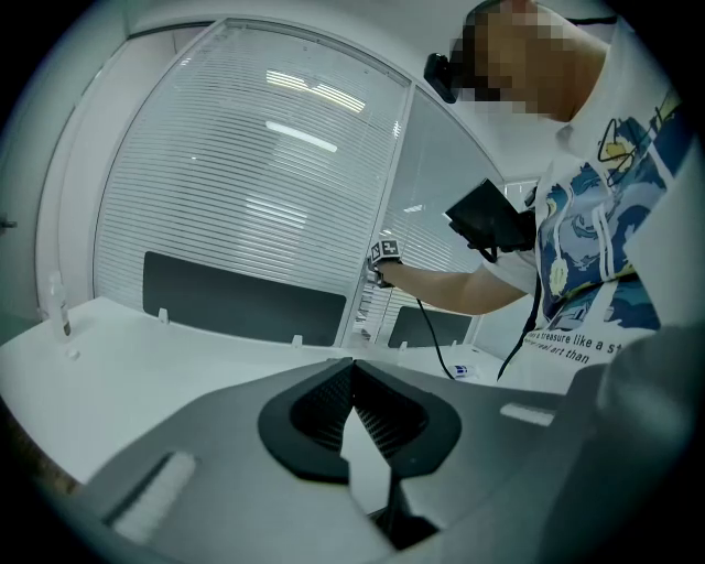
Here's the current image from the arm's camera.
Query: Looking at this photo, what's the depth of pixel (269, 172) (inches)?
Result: Roughly 19.8 in.
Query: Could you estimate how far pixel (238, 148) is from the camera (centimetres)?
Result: It's roughly 43.7 cm from the lens.
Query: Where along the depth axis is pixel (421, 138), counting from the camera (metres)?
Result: It's 0.727 m away.
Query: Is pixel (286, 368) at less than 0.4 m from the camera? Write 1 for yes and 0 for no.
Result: 0
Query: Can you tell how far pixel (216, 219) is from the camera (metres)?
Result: 0.460 m or so.
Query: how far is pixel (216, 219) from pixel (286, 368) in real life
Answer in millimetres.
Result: 554 mm or so.
